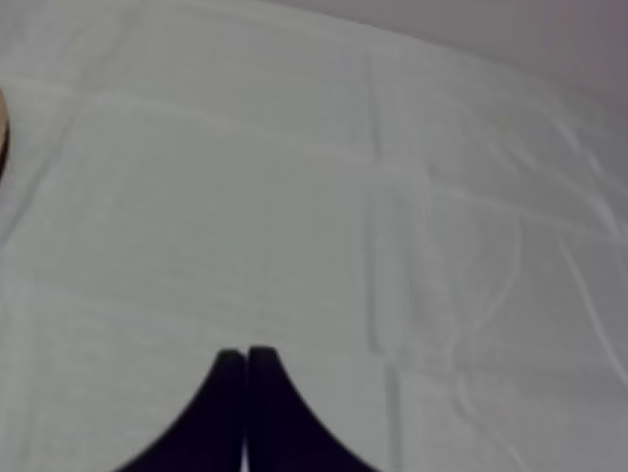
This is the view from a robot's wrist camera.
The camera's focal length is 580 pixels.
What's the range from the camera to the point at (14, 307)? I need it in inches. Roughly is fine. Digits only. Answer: 11
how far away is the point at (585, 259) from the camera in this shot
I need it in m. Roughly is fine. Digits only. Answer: 0.45
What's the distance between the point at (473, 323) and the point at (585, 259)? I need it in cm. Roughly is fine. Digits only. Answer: 16
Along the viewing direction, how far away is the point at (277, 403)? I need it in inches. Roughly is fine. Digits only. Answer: 4
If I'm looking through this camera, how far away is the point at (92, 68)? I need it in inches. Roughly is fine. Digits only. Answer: 17
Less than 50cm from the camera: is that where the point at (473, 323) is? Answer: yep
